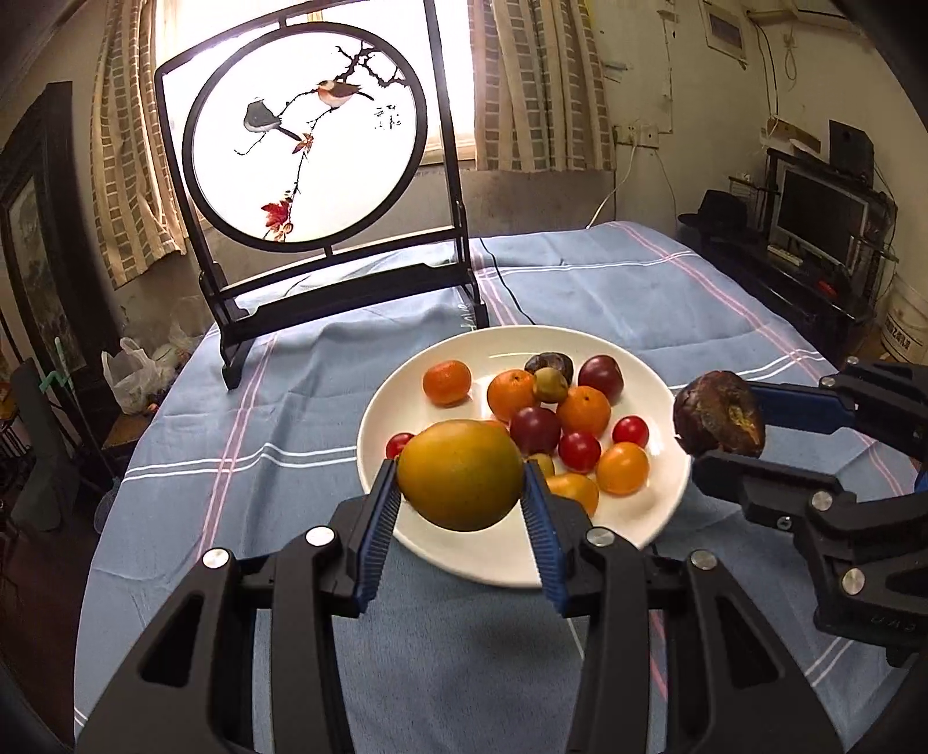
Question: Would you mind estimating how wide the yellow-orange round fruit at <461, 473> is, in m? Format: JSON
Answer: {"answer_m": 0.038}

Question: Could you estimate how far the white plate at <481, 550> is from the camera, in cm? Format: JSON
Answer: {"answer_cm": 21.0}

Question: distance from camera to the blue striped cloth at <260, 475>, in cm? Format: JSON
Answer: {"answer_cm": 26.6}

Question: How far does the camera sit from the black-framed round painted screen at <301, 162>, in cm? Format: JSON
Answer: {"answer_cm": 32.9}

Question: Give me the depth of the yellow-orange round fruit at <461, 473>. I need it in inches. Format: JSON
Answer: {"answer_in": 4.0}

